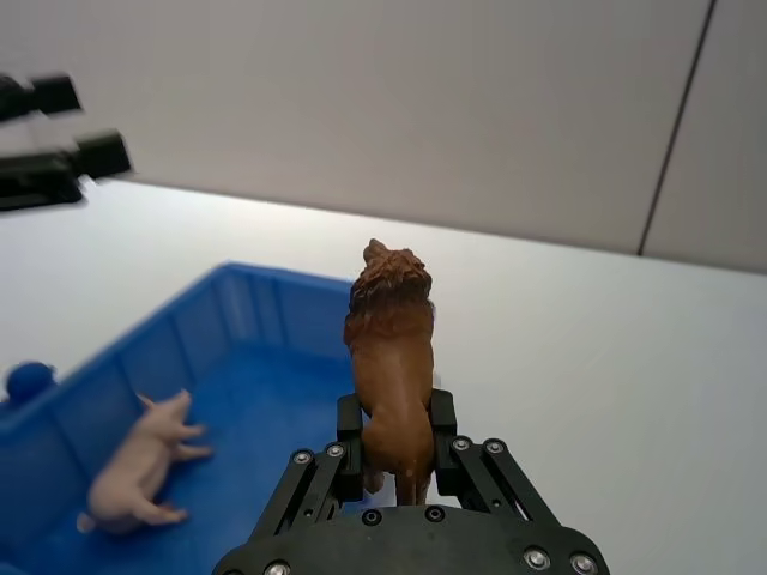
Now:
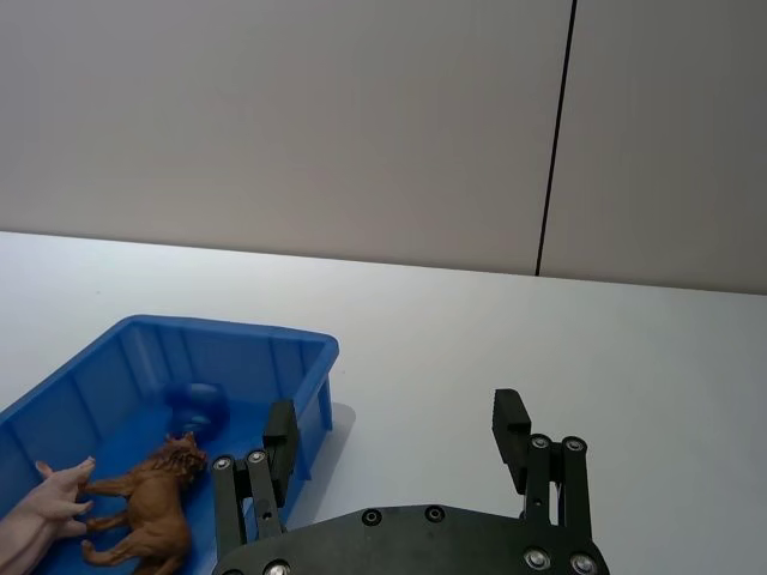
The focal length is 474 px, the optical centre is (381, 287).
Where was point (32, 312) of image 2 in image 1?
[134, 256]
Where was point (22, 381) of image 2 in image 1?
[124, 319]
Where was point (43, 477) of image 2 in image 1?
[145, 406]
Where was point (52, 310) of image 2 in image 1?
[150, 256]
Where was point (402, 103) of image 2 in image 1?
[509, 59]
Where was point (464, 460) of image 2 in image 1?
[556, 442]
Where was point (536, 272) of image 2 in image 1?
[639, 250]
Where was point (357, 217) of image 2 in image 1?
[449, 181]
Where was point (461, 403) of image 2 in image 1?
[554, 382]
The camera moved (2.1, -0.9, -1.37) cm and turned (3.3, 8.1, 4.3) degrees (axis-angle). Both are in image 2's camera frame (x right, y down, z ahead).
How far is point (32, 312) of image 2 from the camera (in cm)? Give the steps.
Match in image 1: (134, 256)
Lens distortion: small
With the camera's turn undone = (134, 256) rotated by (-3.3, -8.1, -4.3) degrees = (41, 305)
Disparity in x = 41 − 32 = 9 px, too small to triangulate
Depth by eye ≈ 52.0 cm
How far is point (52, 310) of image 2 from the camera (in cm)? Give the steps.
Match in image 1: (150, 256)
Lens distortion: small
With the camera's turn undone = (150, 256) rotated by (-3.3, -8.1, -4.3) degrees = (60, 303)
Disparity in x = 60 − 52 = 8 px, too small to triangulate
Depth by eye ≈ 52.2 cm
